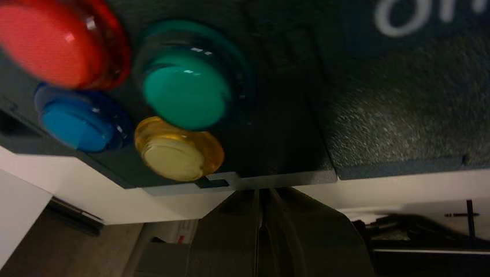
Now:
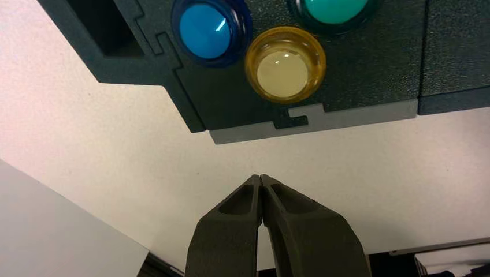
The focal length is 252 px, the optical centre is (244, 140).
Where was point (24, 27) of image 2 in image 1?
out of view
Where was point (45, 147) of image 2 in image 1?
out of view
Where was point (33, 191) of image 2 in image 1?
out of view
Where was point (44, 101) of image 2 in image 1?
out of view
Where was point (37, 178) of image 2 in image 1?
out of view
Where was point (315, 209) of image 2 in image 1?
on the gripper
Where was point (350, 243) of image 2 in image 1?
on the gripper
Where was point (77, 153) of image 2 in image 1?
out of view
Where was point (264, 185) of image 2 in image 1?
on the gripper
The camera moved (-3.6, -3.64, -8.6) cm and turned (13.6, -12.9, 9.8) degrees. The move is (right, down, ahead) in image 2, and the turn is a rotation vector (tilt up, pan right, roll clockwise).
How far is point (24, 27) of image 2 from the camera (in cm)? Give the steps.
In image 1: out of view, so can't triangulate
Depth: about 22.7 cm
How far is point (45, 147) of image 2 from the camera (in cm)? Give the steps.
In image 1: out of view, so can't triangulate
Depth: about 34.8 cm
